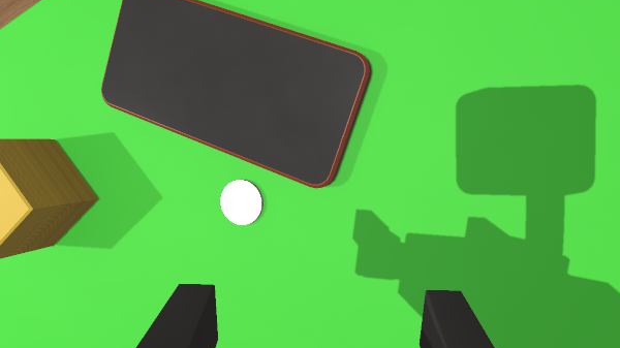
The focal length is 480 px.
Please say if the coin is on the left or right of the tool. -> Left
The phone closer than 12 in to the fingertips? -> Yes
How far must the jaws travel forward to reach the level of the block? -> 5.5 in
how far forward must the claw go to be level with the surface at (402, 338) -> 4.2 in
